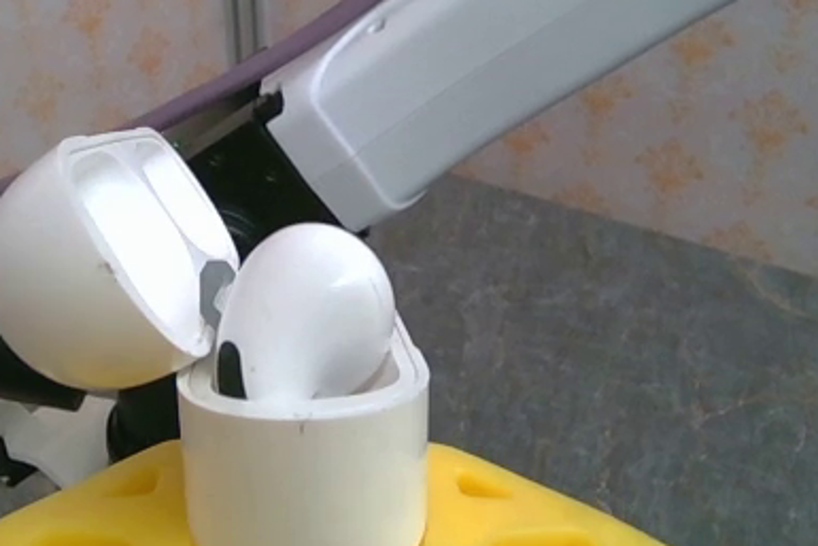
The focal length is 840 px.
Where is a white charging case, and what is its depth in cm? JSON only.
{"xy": [304, 491], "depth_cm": 6.1}
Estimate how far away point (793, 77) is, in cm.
66.1
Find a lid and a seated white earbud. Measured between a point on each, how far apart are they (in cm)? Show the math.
Lid: at (86, 258), depth ≈ 5.9 cm
Seated white earbud: at (309, 300), depth ≈ 6.8 cm
Offset in the image plane ≈ 1.6 cm
Depth offset = 6.8 - 5.9 = 0.9 cm
Total distance = √(offset in the image plane² + depth offset²) = √(1.6² + 0.9²) = 1.8 cm
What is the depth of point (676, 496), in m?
0.474
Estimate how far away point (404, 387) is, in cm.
6.6
